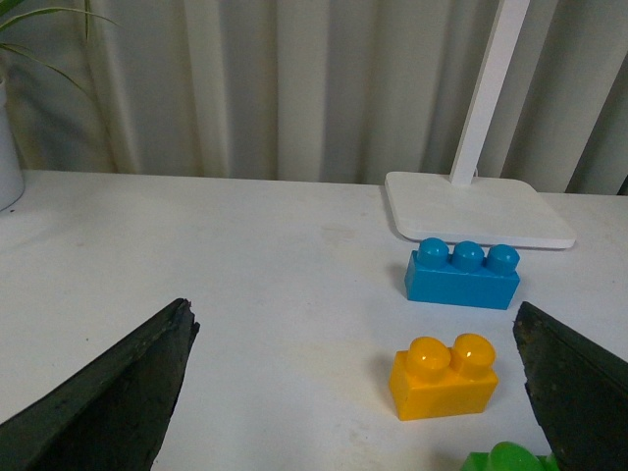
| the point at (297, 29) camera distance (millimetres) | 529 |
| true distance the point at (567, 118) to the yellow block located at (444, 375) (millimetres) | 503 |
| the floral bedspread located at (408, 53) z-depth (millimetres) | floral bedspread not visible |
